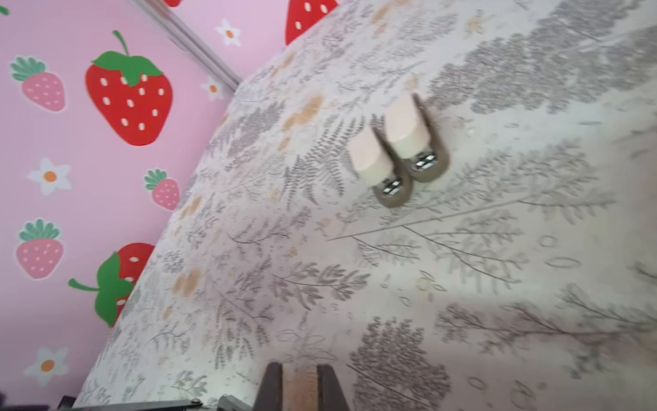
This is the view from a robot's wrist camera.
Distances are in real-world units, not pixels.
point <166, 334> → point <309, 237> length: 24.5 cm.
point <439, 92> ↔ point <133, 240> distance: 62.8 cm.
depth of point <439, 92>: 25.4 cm.
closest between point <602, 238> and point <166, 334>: Point <602, 238>.
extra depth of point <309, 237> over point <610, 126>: 11.1 cm.
